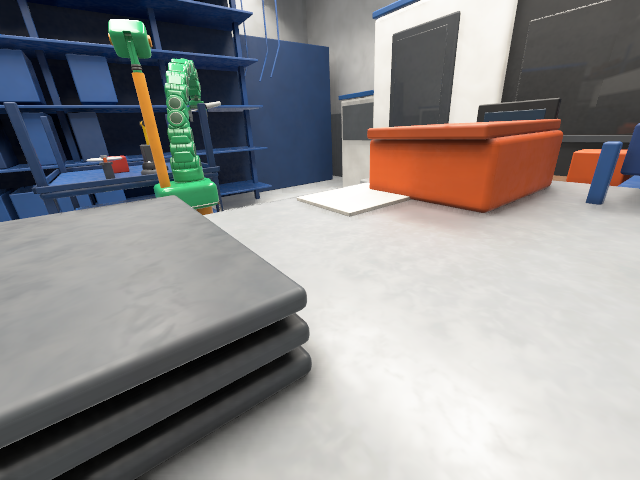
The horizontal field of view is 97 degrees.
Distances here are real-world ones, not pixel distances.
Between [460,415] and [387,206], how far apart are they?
0.794 meters

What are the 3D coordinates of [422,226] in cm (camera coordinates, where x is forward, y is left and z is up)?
(80.3, -28.8, 3.8)

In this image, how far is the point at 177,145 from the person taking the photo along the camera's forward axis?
1623 millimetres

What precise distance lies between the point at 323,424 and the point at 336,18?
725.4 cm

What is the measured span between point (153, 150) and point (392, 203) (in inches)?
49.50

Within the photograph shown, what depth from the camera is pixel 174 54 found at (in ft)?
11.541

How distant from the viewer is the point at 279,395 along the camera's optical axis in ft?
1.033

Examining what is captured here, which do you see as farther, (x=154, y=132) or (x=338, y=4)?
(x=338, y=4)

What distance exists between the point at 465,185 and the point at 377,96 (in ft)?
12.254

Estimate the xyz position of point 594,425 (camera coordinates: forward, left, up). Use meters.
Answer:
(0.269, -0.258, -0.175)

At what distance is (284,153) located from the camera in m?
5.668

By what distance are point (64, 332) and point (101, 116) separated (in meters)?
4.855

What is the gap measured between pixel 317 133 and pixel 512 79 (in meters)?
3.763

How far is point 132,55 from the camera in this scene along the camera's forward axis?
4.371ft

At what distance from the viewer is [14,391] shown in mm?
191

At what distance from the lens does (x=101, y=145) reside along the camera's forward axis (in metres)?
3.403

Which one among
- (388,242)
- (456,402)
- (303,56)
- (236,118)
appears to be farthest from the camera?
(303,56)

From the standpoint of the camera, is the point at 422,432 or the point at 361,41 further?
the point at 361,41

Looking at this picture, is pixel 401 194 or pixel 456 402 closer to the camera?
pixel 456 402

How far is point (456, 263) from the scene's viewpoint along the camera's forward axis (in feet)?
1.922

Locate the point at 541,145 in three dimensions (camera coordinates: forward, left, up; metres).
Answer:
(0.979, -0.759, 0.324)

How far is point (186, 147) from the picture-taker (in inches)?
64.22

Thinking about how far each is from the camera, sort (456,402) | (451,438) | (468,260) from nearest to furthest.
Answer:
(451,438) → (456,402) → (468,260)
